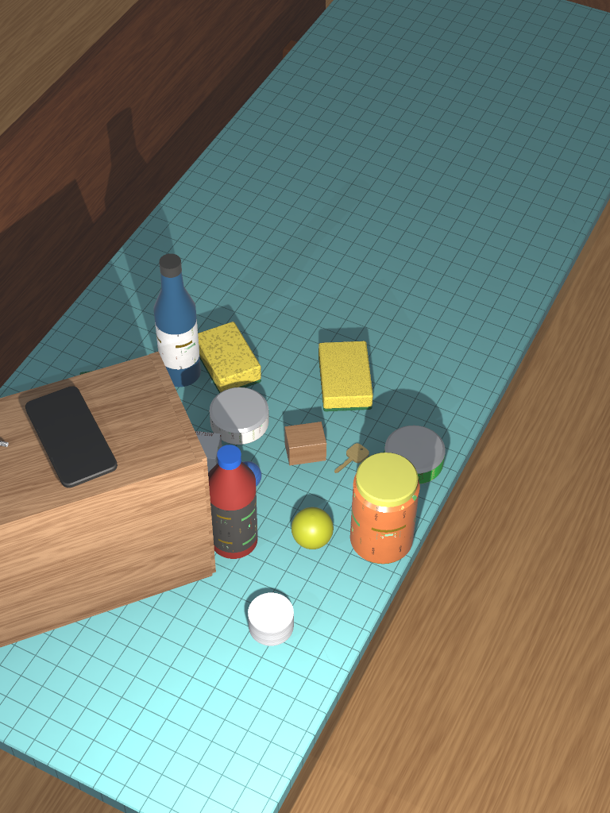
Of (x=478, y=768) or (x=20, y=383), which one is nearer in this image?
(x=20, y=383)

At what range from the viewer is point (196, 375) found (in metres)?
1.99

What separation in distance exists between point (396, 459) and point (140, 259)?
2.155ft

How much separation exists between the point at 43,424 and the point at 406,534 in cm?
49.2

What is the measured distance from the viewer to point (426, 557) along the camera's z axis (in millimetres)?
2659

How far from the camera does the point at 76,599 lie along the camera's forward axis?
169.7 cm

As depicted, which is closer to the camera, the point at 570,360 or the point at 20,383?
the point at 20,383

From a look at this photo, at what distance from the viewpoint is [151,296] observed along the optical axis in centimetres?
210.7

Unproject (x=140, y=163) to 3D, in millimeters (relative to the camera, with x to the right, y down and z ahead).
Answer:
(-295, -438, 2405)

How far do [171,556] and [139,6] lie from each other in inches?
39.41

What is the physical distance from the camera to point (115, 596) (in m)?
1.73

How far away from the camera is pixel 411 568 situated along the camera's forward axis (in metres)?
2.64

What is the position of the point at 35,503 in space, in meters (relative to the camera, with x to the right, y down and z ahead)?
(-0.312, 0.112, 1.544)

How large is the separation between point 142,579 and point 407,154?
3.213ft

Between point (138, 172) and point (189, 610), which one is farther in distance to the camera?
point (138, 172)

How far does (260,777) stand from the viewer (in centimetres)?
160.0

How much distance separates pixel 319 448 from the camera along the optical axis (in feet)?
6.16

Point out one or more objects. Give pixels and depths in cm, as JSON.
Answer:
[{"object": "block", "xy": [305, 443], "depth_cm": 187.1}, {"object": "bottle", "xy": [176, 325], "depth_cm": 188.5}]
